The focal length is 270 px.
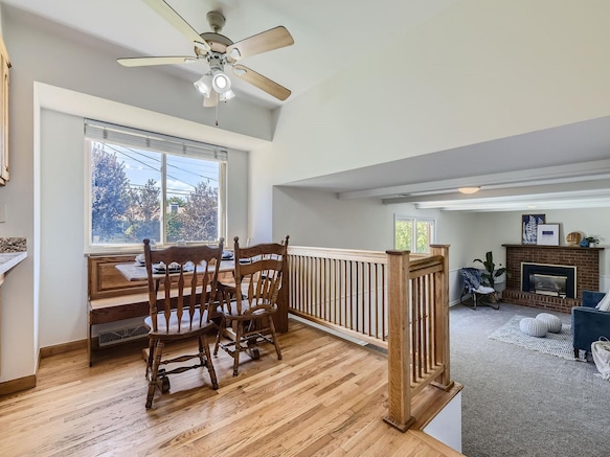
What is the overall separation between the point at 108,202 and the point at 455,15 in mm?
3601

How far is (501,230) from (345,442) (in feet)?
27.7

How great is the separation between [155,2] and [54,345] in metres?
3.10

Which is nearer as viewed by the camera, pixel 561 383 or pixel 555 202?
pixel 561 383

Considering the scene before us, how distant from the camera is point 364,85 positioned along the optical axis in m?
2.39

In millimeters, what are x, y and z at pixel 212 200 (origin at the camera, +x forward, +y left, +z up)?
(3811, 1264, 396)

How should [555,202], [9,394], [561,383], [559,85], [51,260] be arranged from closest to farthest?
[559,85] → [9,394] → [51,260] → [561,383] → [555,202]

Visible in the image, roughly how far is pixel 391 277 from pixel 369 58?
191 centimetres

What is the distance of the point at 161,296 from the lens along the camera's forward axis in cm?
289

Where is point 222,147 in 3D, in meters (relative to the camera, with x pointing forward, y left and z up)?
(3.79, 1.13, 1.12)

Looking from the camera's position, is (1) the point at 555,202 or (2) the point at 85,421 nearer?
(2) the point at 85,421

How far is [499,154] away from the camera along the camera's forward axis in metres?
2.03

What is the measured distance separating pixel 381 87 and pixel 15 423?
342 centimetres

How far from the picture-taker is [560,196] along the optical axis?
378 centimetres

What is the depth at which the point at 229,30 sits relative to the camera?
2.13m

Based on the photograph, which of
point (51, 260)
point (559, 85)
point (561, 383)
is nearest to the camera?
point (559, 85)

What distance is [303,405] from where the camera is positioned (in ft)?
5.98

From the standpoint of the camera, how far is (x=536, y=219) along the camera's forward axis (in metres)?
7.21

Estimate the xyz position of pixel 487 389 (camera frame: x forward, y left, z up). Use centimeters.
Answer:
(351, -242, -213)

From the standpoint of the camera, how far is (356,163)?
2530mm

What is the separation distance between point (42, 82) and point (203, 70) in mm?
1229

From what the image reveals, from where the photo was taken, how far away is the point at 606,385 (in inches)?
133

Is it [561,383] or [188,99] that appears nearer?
[188,99]
